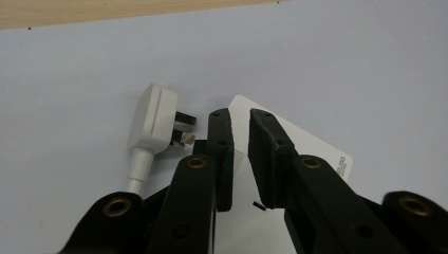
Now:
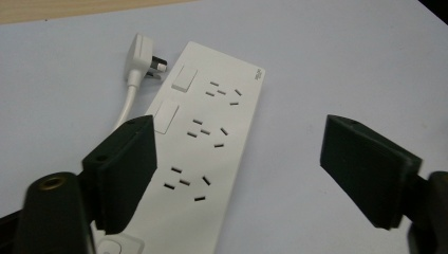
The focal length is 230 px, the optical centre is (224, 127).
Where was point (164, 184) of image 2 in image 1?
out of view
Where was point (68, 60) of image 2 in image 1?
[51, 103]
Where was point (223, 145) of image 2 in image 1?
out of view
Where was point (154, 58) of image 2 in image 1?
[179, 117]
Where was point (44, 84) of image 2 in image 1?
[11, 144]
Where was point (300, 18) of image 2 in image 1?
[405, 44]
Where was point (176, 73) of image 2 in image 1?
hidden
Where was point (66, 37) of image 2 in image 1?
[54, 60]
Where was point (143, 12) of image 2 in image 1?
[172, 20]
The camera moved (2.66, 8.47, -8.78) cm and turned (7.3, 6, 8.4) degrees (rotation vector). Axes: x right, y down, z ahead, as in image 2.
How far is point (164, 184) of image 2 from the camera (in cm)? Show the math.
Match in image 1: out of view, so can't triangulate
Depth ≈ 16.2 cm
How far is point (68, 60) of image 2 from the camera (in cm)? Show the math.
Match in image 1: (51, 103)
Lens distortion: small
Without the rotation = (51, 103) rotated by (-7.3, -6, -8.4) degrees = (10, 161)
Shift in y = 161 − 60 = 101 px
Pixels from centre = 161 − 127 = 34 px
Depth = (focal length × move down − pixels from centre × move ahead) ÷ shift = (230 × 8.47 − 34 × (-8.78)) ÷ 101 = (1948.1 − (-298.52)) ÷ 101 = 2246.62 ÷ 101 = 22.2 cm
